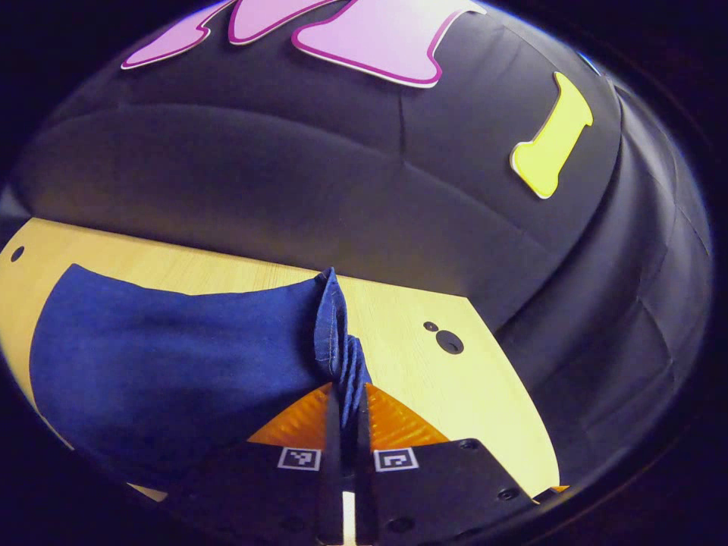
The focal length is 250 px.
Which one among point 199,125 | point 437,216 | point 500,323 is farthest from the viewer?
point 500,323

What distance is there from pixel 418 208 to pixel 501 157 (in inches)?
5.75

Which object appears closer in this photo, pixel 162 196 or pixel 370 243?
pixel 162 196

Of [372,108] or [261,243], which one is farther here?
[261,243]

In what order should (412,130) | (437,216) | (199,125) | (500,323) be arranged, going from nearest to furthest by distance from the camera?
(199,125) → (412,130) → (437,216) → (500,323)

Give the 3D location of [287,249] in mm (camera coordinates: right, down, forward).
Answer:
(-98, -36, 302)

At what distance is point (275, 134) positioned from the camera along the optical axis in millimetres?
190

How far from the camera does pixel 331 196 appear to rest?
0.257 metres

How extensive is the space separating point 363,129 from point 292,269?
0.727ft

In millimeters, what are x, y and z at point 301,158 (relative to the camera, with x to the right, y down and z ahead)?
(-62, -133, 217)

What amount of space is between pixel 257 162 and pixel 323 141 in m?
0.071

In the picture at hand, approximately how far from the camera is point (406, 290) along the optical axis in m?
0.411

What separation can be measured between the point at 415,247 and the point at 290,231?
17.7 centimetres

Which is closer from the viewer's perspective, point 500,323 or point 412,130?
point 412,130

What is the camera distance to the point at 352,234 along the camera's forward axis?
1.003ft

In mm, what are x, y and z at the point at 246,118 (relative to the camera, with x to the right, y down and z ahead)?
(-110, -170, 168)

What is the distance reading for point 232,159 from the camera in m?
0.196

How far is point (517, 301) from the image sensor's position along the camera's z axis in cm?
52.5

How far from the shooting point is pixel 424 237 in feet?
1.095

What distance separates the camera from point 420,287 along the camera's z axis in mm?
425

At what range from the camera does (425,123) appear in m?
0.211

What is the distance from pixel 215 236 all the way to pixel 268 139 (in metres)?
0.153

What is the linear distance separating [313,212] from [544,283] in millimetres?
589
